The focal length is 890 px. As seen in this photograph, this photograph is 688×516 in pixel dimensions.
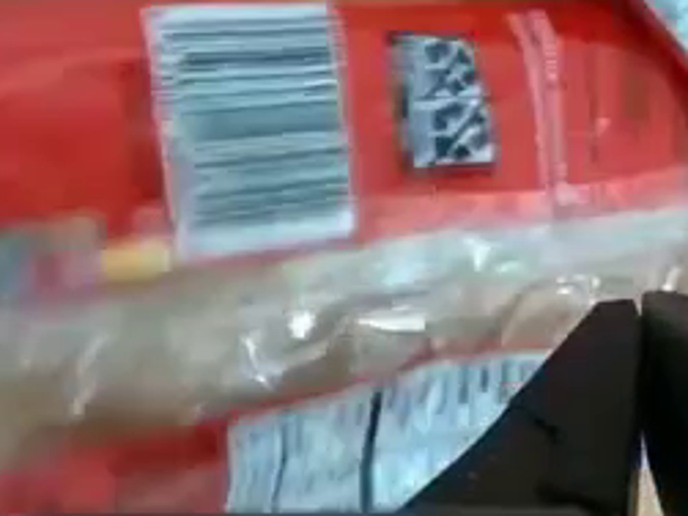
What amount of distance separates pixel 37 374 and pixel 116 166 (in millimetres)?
29

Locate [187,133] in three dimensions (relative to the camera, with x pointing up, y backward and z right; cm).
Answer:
(1.7, -12.9, -2.1)

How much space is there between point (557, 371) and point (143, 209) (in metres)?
0.068

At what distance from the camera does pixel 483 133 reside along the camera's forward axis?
14.5cm

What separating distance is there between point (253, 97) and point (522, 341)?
0.064 metres

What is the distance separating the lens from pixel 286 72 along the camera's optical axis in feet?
0.435

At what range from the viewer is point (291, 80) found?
0.133 meters

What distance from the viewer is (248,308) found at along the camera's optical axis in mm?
137

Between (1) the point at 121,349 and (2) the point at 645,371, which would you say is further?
(1) the point at 121,349

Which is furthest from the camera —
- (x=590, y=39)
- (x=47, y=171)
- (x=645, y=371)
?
(x=590, y=39)

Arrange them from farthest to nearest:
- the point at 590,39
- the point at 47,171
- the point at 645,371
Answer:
the point at 590,39, the point at 47,171, the point at 645,371

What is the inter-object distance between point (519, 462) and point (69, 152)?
81mm

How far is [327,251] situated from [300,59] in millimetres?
29

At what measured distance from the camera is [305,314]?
0.460 feet

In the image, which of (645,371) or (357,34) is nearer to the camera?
(645,371)

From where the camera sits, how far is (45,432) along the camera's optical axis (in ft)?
0.427

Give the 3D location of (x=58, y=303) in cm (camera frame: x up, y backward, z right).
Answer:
(-0.5, -12.7, -3.6)

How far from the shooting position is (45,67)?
122mm

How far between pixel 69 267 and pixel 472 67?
66 millimetres

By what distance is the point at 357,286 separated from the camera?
0.465ft

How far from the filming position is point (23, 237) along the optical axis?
12.5 centimetres

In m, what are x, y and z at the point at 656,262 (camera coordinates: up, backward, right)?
(-0.001, -0.168, 0.061)

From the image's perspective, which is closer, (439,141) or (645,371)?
(645,371)
